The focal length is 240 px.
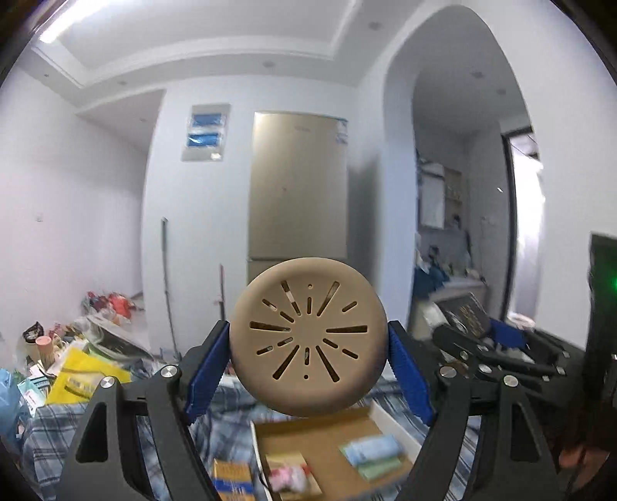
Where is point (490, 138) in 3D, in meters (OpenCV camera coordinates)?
(1.740, -1.158, 1.532)

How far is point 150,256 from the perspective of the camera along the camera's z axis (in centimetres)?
156.4

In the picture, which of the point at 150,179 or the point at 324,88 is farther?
the point at 324,88

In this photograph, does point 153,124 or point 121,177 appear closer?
point 153,124

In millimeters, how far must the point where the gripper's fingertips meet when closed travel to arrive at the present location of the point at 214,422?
385

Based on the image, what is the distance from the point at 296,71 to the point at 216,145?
928mm

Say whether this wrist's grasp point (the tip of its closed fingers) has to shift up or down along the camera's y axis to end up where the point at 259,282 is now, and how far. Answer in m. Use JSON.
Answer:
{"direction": "up", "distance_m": 0.024}

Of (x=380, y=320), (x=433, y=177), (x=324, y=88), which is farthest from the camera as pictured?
(x=433, y=177)

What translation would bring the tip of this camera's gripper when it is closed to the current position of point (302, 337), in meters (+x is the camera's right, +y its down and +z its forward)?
(-0.002, -0.001, -0.031)

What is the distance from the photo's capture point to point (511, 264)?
1.48 metres

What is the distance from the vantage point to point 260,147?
3.761 feet

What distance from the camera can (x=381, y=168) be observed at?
54.91 inches

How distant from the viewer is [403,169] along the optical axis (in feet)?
4.48

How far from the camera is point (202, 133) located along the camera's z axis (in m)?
1.53

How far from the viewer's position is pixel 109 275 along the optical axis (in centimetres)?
231.6

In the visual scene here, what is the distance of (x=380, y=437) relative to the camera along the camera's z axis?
0.30 m

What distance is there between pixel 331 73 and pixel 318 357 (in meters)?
2.16

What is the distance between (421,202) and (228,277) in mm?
1700

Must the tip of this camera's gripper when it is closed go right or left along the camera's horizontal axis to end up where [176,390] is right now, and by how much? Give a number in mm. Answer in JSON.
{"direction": "left", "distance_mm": 44}

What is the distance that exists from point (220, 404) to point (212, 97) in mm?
2078

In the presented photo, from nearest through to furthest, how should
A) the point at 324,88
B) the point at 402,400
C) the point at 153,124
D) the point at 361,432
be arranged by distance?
the point at 361,432, the point at 402,400, the point at 324,88, the point at 153,124

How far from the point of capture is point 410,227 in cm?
140.9

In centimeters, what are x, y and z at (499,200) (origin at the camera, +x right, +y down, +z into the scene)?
(171.2, -53.0, 156.0)

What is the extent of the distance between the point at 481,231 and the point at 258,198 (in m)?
2.00

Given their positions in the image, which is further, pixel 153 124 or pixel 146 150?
pixel 146 150

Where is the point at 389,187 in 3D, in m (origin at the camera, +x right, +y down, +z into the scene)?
(0.504, -0.448, 1.363)

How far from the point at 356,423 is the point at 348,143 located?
6.205 ft
